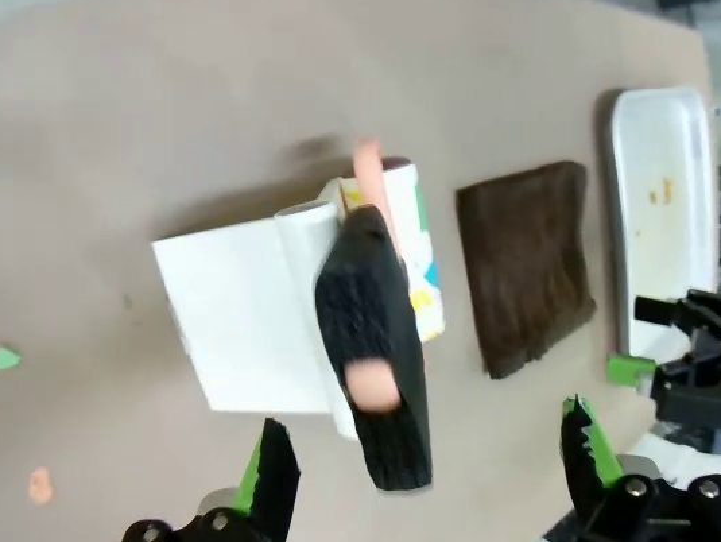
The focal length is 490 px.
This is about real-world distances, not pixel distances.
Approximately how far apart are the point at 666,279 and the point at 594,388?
222mm

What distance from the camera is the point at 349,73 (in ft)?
0.980

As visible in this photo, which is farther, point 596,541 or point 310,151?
point 310,151

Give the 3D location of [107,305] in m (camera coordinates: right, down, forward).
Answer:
(-0.136, 0.017, 0.236)

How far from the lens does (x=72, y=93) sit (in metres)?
0.212

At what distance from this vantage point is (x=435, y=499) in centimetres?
39.1

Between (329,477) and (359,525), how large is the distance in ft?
0.196

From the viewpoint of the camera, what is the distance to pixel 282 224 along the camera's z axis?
0.644 ft

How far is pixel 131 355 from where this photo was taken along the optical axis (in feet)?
0.806

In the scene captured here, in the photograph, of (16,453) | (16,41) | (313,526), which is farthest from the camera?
(313,526)

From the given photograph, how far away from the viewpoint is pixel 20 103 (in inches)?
7.76

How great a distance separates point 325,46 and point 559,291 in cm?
30.2

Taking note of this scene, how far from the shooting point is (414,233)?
26.5 centimetres

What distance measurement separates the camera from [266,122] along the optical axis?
27.4 centimetres

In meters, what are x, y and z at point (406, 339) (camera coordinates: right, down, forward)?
(0.015, 0.022, 0.155)

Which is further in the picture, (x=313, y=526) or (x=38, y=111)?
(x=313, y=526)

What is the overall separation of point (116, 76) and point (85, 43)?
0.027 metres

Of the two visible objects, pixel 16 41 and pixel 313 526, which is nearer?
pixel 16 41

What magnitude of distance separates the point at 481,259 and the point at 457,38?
0.175m

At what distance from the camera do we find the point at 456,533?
1.365ft

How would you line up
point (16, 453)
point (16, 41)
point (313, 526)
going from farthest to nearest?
point (313, 526)
point (16, 453)
point (16, 41)

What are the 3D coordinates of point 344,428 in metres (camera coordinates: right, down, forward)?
(-0.008, 0.074, 0.221)

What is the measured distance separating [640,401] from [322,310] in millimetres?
654
